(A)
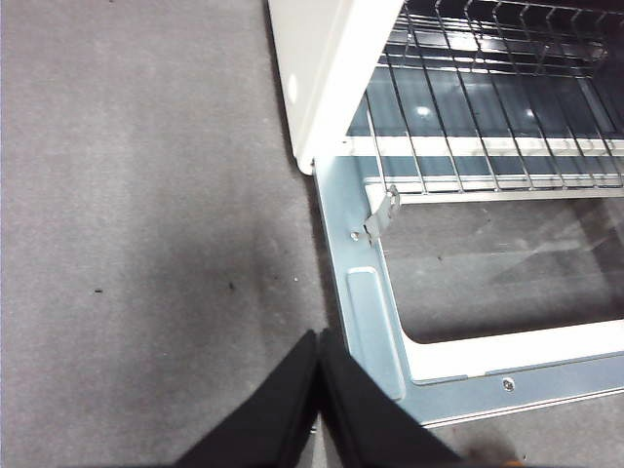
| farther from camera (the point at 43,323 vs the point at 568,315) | The point at 568,315 |
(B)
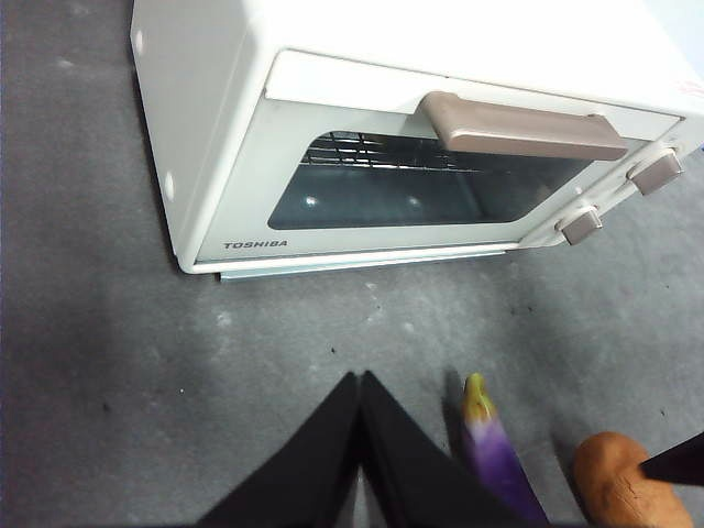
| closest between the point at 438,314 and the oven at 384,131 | The oven at 384,131 |
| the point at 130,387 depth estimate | 29cm |
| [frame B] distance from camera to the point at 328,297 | 38cm |
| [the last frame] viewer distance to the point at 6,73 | 36cm |
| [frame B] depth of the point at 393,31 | 20cm |
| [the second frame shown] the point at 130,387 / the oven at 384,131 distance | 20cm |
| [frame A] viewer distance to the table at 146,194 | 29cm |
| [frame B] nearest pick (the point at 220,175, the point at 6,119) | The point at 220,175 |
